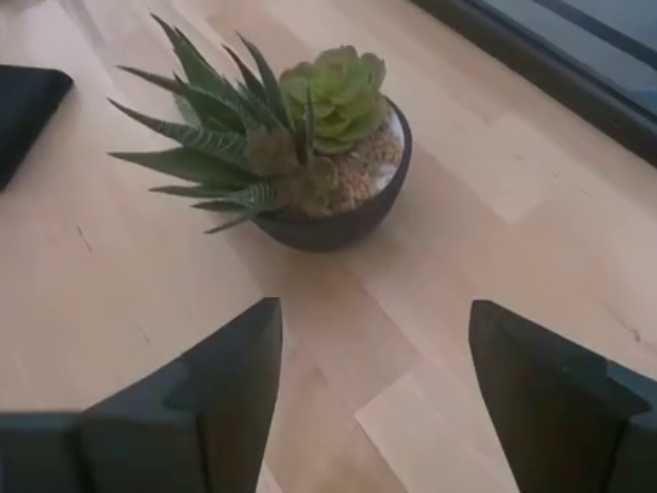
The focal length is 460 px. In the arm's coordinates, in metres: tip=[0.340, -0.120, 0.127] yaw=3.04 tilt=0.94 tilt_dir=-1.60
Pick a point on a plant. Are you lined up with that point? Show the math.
Plant: at (303, 136)
Where the gripper would land if lowered straight down: (381, 445)
Error right in the image ≈ -0.027 m
Error up in the image ≈ 0.107 m
Image right, in the arm's axes = (cos(yaw), sin(yaw)) = (cos(3.04), sin(3.04)) = (-0.995, 0.101)
Image up, in the arm's axes = (-sin(yaw), cos(yaw)) = (-0.101, -0.995)
Move = error right × image right + error up × image up = -0.027 × (-0.995, 0.101) + 0.107 × (-0.101, -0.995) = (0.016, -0.109) m
New position = tip + move = (0.340, -0.120) + (0.016, -0.109) = (0.356, -0.229) m
Length of the move = √(0.016² + (-0.109)²) = 0.110 m
Lined up (within 0.02 m)? 0.110 ≥ 0.02, so no
